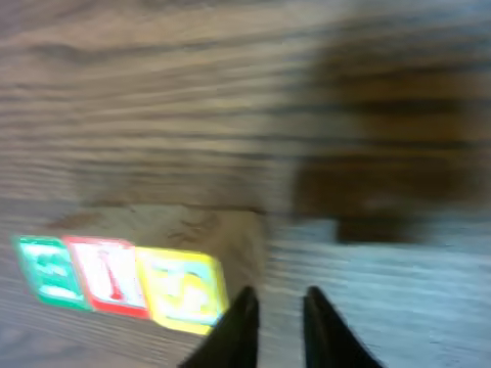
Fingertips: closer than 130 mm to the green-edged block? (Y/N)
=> Y.
